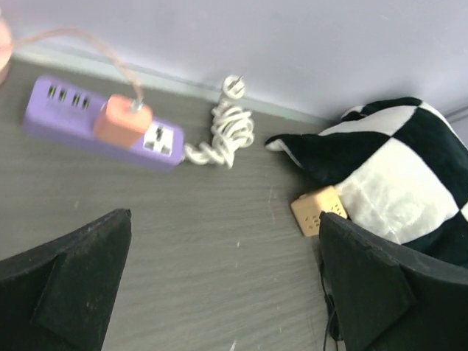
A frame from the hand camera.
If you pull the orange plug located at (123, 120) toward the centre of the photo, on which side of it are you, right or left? right
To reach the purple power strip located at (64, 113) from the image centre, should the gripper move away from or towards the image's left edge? towards
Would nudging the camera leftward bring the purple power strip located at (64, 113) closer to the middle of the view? yes
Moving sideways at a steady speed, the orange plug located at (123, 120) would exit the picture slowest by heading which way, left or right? right
